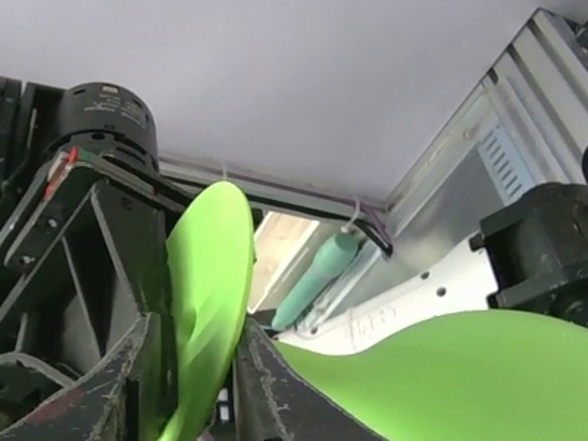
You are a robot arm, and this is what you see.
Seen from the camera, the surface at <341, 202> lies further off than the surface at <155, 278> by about 61.7 centimeters.
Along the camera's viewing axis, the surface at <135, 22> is 58.6 centimeters out.
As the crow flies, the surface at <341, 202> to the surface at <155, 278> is 62.5 centimeters.
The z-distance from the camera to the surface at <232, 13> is 59.6 centimeters.
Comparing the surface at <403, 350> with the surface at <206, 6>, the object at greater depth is the surface at <206, 6>.
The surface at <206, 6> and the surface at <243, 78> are 8.8 centimeters apart.
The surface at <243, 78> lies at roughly 65.2 centimeters from the camera.
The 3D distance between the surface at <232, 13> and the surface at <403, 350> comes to 48.1 centimeters.
